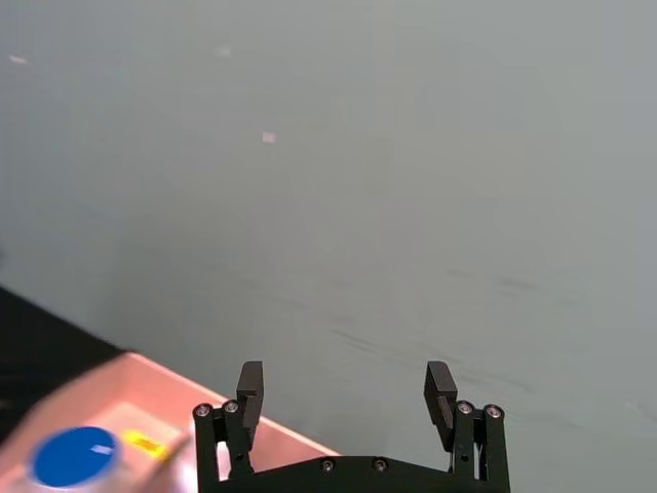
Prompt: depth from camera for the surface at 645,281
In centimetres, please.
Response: 37.0 cm.

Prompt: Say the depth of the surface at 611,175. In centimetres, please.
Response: 36.5 cm.

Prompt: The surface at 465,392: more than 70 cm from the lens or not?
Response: No.

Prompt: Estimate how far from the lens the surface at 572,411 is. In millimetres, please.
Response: 410 mm.

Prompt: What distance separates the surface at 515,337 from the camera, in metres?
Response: 0.418 m.

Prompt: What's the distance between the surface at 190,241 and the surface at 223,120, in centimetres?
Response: 16.6 cm.

